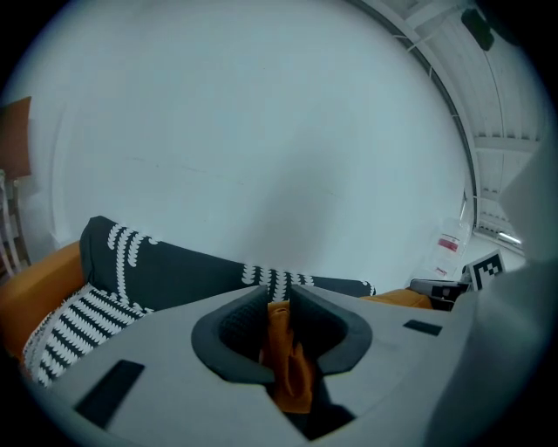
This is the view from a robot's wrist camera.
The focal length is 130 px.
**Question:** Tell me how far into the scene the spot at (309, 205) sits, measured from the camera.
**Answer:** Somewhere near 49.5 cm.

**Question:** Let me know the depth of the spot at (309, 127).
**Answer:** It's 42.3 cm away.

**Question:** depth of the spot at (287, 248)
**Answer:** That's 52.0 cm.

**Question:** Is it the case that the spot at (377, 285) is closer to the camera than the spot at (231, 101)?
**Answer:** no

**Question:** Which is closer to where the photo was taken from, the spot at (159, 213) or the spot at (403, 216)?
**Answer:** Pretty sure it's the spot at (159, 213).

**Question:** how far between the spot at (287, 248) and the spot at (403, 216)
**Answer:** approx 74.8 cm

